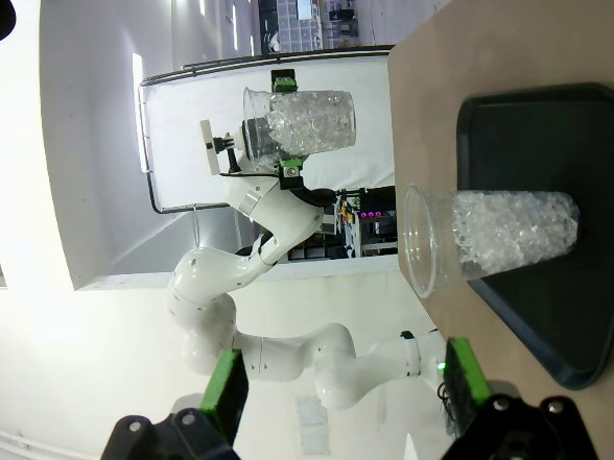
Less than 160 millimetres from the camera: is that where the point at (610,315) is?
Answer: no
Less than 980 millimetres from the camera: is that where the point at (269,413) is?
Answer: no
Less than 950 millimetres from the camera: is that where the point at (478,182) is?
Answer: yes
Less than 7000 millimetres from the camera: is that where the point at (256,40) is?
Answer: yes
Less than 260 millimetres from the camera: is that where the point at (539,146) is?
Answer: no
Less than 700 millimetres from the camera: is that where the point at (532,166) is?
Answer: yes
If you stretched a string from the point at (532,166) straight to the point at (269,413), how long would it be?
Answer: 1414 millimetres
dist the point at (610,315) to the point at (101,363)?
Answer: 1819 millimetres
